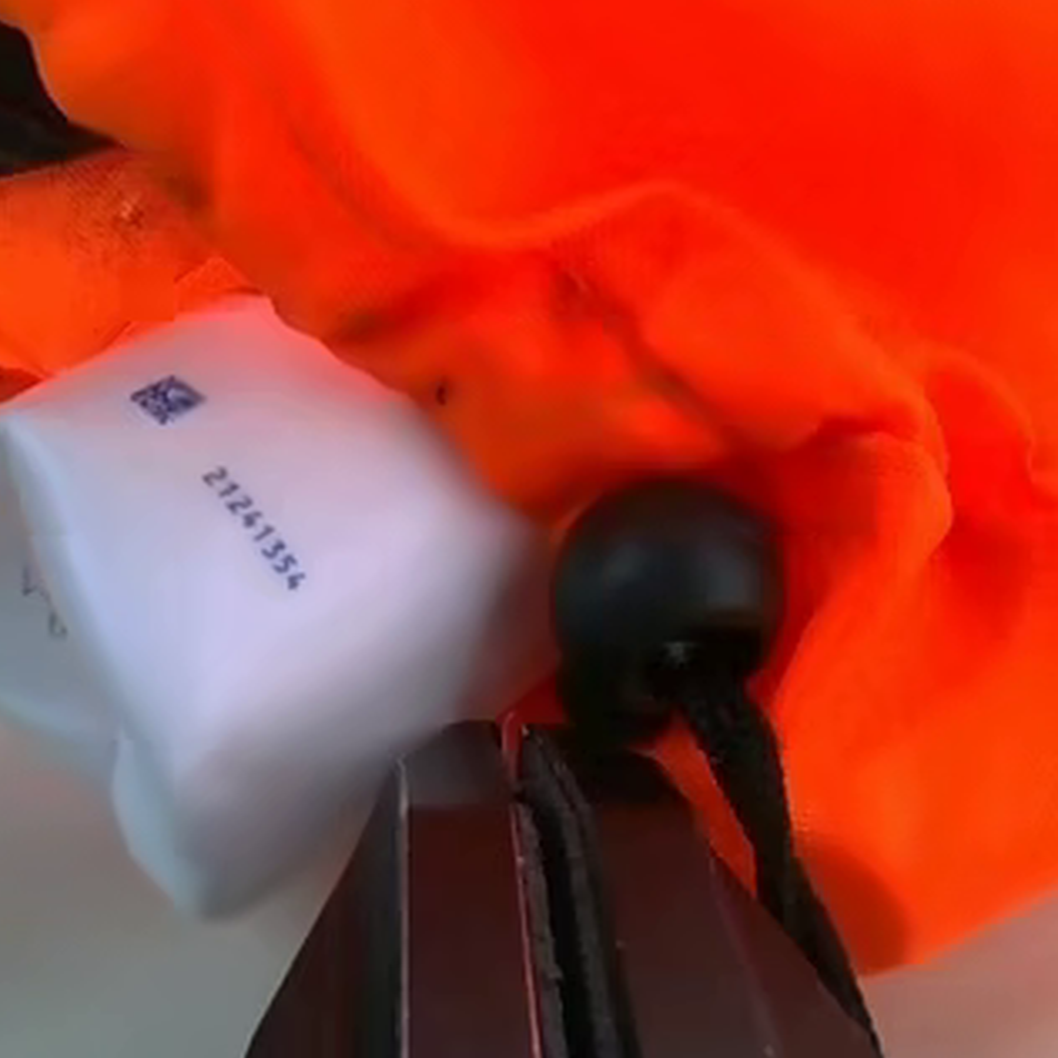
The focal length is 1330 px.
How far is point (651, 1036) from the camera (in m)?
0.06
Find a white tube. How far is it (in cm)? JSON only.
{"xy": [202, 580], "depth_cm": 8.4}
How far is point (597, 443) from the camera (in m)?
0.09
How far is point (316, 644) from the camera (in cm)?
8.4
